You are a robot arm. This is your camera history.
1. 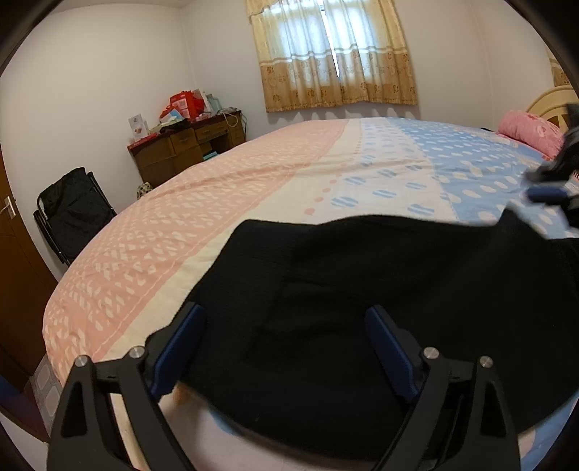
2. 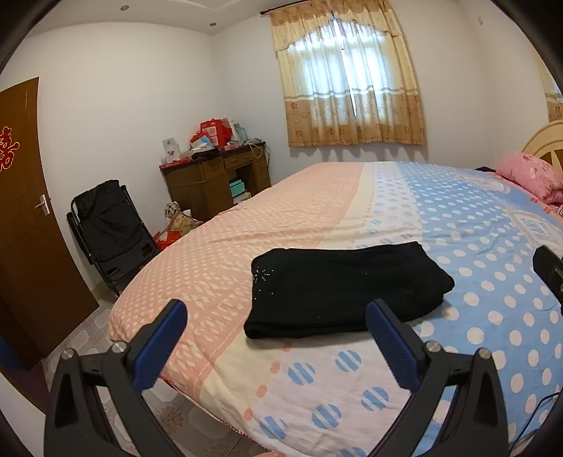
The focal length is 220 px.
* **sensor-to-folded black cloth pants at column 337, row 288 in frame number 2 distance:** 27.2 cm.
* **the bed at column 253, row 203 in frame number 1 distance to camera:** 25.1 cm.
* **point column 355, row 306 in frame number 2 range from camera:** 24.0 cm.
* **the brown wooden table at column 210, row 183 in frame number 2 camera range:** 176.9 cm.
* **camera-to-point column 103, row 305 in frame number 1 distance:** 13.5 cm.
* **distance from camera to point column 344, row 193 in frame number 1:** 24.8 cm.
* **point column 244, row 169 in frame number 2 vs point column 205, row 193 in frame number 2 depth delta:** 57.9 cm.
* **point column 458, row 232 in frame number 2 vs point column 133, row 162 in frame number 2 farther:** Point column 133, row 162 in frame number 2.
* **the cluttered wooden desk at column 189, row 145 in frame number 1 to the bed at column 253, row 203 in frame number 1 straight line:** 166.0 cm.
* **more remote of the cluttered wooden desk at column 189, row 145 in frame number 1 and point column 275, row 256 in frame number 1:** The cluttered wooden desk at column 189, row 145 in frame number 1.
